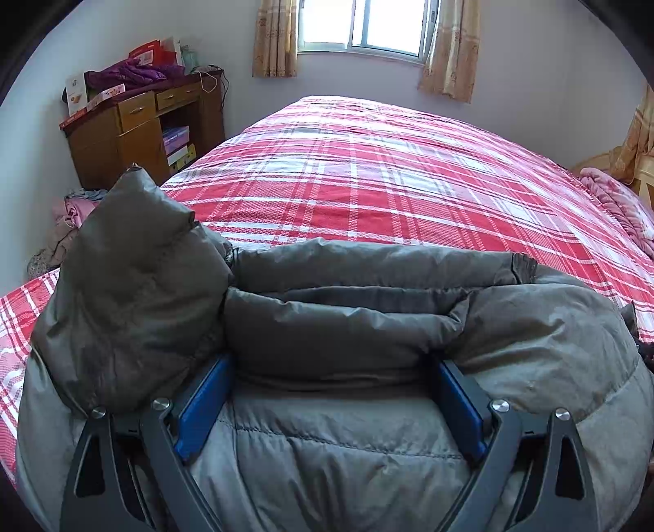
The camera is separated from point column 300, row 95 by 147.2 cm.
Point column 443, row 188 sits 27.7 cm from the camera.
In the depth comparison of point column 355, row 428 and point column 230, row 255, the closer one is point column 355, row 428.
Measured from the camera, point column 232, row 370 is 10.0 cm away.
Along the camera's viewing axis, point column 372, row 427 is 8.1 cm out.
